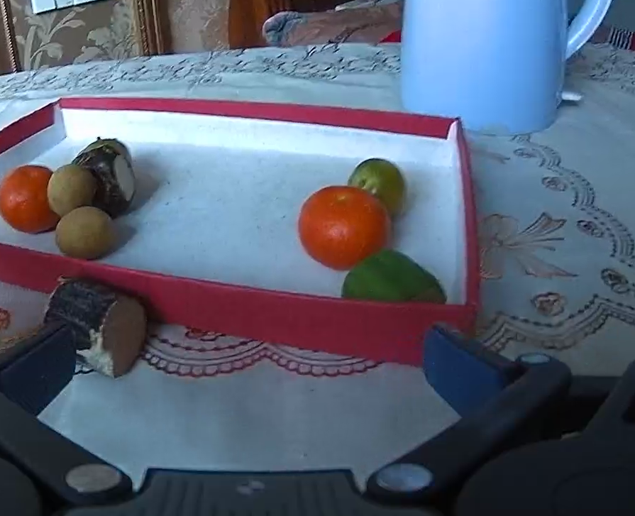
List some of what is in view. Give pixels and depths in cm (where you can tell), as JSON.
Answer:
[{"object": "lace-clothed counter", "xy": [620, 245]}, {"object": "red tray", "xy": [194, 306], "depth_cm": 21.1}]

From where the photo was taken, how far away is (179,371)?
0.673ft

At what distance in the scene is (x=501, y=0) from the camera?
1.188 feet

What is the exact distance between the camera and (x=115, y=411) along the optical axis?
18.6cm

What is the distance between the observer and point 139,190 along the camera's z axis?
1.059 ft

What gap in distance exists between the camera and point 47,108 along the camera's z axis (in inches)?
14.66

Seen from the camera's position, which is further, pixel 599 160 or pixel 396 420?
pixel 599 160

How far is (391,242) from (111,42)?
955 millimetres

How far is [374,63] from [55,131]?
0.361 m

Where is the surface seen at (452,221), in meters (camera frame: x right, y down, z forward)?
(0.076, -0.019, 0.293)

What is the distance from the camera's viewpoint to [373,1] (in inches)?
54.91

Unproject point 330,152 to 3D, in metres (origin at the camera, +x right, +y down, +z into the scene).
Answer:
(0.010, -0.072, 0.358)

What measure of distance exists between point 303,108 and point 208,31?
1009mm

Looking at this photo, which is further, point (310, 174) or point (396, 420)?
point (310, 174)

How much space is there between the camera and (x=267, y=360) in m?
0.211

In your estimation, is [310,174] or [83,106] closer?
[310,174]

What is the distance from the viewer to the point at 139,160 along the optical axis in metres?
0.359

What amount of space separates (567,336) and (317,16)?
1.121 m
